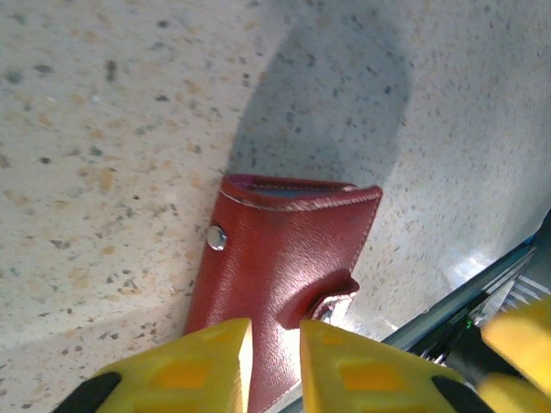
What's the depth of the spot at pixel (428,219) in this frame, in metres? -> About 0.23 metres.
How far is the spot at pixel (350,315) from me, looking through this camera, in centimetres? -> About 22 centimetres.
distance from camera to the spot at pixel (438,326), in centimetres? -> About 40 centimetres.
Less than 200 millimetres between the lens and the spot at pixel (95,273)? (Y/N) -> Y.
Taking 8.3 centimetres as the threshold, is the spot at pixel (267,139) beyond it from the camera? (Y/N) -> Y.
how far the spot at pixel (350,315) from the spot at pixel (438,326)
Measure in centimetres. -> About 24 centimetres.
